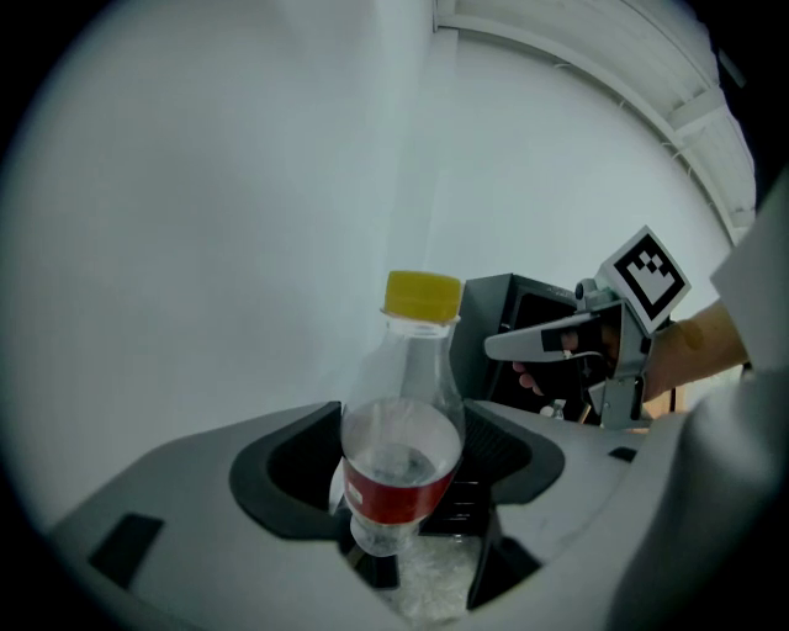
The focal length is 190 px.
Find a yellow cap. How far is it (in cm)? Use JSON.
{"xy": [422, 297], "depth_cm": 6.1}
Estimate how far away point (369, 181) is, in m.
0.40
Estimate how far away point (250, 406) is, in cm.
18.3
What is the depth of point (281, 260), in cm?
20.8
